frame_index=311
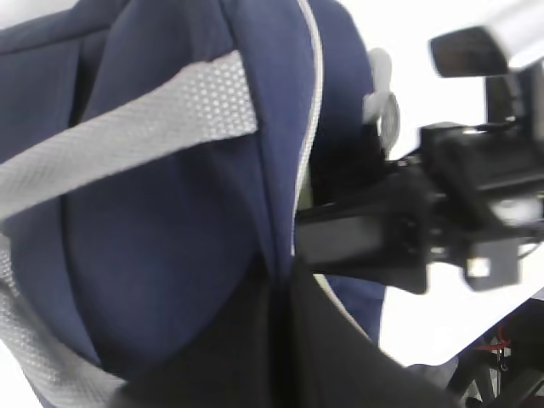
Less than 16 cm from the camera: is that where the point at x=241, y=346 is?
yes

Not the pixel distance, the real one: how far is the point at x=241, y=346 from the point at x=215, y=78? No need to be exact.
approx. 6 cm

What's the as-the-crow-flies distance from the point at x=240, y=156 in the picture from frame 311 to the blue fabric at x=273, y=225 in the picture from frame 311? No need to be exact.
approx. 2 cm

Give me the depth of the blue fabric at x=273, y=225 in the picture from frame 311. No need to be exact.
approx. 10 cm

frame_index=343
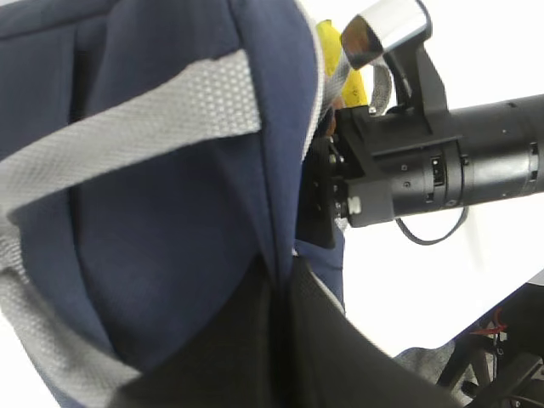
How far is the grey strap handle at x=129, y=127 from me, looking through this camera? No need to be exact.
approx. 11 cm

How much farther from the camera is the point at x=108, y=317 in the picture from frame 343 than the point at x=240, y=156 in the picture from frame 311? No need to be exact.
4 cm

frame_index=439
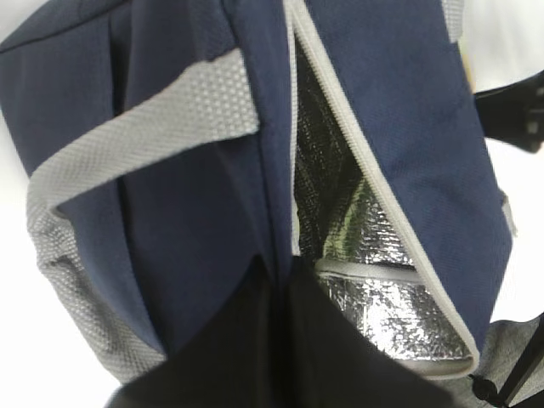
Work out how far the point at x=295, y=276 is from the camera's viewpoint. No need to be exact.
approx. 10 cm

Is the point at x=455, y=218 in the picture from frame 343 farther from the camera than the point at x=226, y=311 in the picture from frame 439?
yes

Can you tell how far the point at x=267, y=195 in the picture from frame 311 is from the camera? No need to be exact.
approx. 10 cm

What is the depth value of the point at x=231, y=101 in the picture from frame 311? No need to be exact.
approx. 10 cm

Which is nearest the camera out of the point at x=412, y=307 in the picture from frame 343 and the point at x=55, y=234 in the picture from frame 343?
the point at x=55, y=234 in the picture from frame 343

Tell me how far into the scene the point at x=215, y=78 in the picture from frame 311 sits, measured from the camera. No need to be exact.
approx. 10 cm

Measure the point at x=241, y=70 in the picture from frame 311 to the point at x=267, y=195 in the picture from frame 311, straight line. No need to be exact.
approx. 3 cm

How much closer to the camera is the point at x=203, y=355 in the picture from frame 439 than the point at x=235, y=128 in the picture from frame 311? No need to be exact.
3 cm

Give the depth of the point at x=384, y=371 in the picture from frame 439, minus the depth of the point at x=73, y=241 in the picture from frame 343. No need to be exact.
-8 cm

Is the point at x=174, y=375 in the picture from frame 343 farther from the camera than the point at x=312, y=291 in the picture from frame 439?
no

